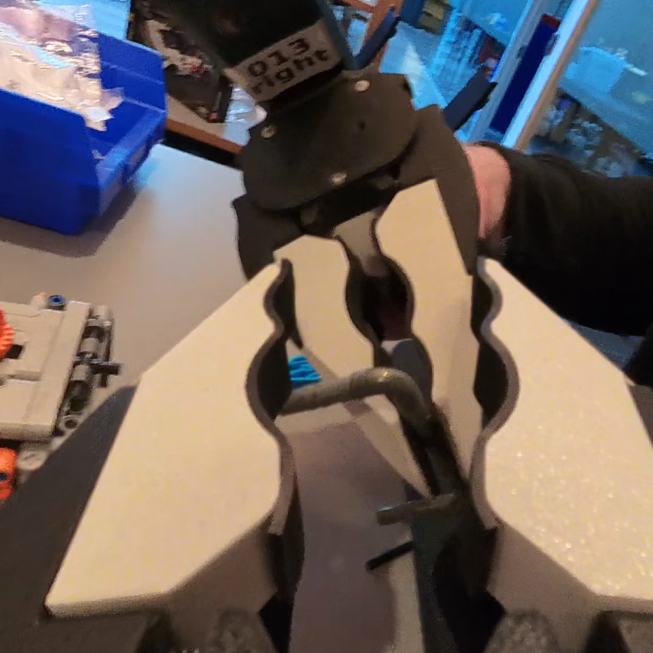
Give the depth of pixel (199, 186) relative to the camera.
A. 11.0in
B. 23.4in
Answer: B
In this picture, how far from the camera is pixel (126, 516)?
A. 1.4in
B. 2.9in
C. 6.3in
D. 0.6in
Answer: B
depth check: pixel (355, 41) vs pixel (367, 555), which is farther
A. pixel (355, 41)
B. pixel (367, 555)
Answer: A
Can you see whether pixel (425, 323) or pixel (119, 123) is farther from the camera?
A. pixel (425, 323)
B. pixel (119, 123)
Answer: B
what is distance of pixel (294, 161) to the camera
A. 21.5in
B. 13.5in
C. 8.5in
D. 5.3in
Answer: C
